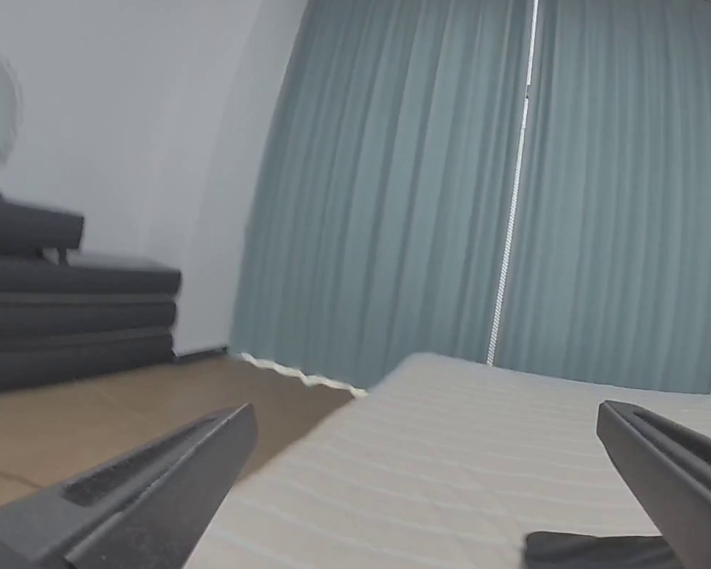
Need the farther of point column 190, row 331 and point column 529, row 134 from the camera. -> Point column 190, row 331 is further.
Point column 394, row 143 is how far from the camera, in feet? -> Roughly 6.9 feet from the viewpoint.
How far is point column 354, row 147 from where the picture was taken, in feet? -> About 7.2 feet from the camera.
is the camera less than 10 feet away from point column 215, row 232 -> yes
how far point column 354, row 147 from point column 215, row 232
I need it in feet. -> Close to 3.2 feet.
